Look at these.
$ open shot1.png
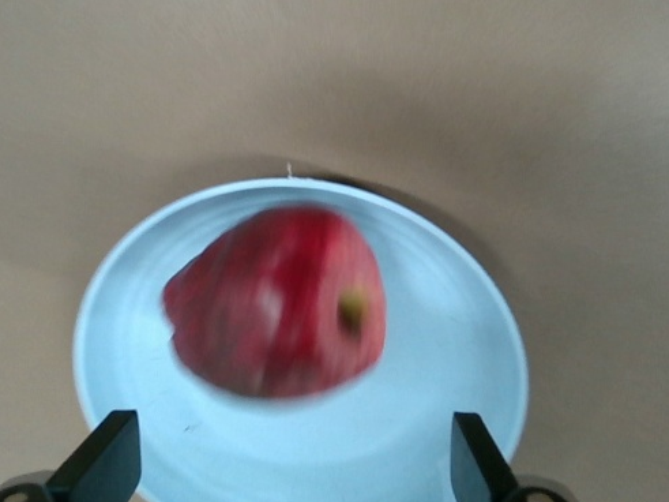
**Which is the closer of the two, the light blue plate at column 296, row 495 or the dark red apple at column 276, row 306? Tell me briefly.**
The dark red apple is nearer.

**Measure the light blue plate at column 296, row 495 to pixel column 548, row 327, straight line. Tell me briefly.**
approx 15.3 cm

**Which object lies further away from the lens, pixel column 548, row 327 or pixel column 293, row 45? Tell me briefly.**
That would be pixel column 548, row 327.

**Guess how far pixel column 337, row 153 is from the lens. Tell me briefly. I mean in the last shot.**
Close to 21.7 cm.

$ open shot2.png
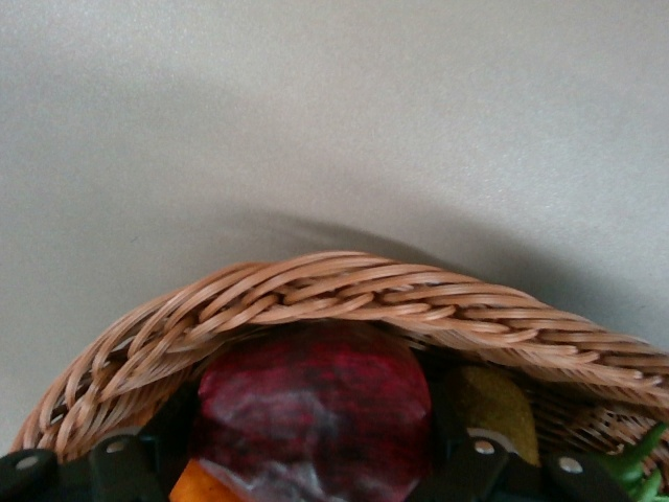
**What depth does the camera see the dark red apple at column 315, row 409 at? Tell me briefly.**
About 11.8 cm.

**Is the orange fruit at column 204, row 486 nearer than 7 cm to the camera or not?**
No

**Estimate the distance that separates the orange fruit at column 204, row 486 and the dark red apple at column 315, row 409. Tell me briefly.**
My estimate is 7.7 cm.

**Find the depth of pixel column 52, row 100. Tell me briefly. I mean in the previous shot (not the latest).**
Looks like 21.7 cm.

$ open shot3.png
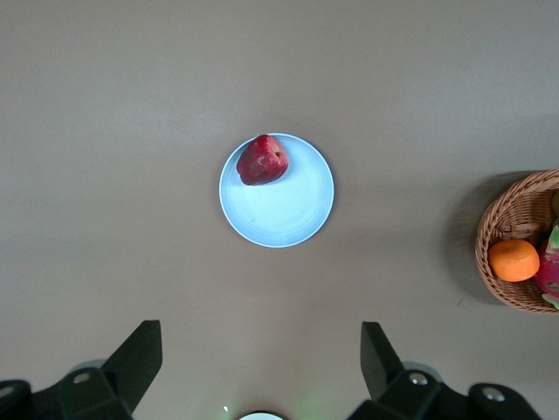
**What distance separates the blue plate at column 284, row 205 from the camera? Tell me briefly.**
Around 60.8 cm.

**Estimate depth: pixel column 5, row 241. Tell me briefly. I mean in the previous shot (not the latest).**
Looks like 17.6 cm.

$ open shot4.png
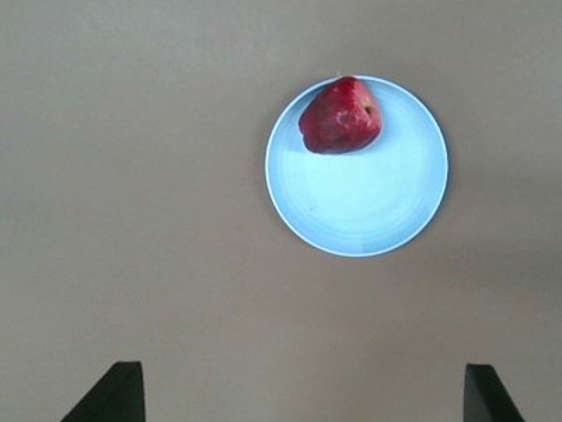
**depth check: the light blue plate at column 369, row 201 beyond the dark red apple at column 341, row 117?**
Yes

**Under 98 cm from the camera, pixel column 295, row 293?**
Yes

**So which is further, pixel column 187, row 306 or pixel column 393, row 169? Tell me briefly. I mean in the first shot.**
Looks like pixel column 393, row 169.

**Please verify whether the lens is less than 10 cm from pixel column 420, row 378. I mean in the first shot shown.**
No

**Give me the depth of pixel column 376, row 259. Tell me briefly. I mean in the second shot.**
About 12.2 cm from the camera.

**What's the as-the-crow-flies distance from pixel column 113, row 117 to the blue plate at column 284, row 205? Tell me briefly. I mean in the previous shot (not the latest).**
34.0 cm or so.

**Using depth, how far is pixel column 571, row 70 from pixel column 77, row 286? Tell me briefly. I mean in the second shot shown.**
Roughly 23.3 cm.

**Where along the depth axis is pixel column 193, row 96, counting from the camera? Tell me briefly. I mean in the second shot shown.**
I'd say 16.3 cm.

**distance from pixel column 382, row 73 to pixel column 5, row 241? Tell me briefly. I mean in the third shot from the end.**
Roughly 17.8 cm in a straight line.

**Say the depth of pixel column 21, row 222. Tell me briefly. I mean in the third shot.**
The depth is 63.9 cm.

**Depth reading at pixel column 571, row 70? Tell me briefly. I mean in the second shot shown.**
Its depth is about 16.5 cm.

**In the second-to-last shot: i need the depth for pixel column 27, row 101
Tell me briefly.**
Approximately 59.4 cm.

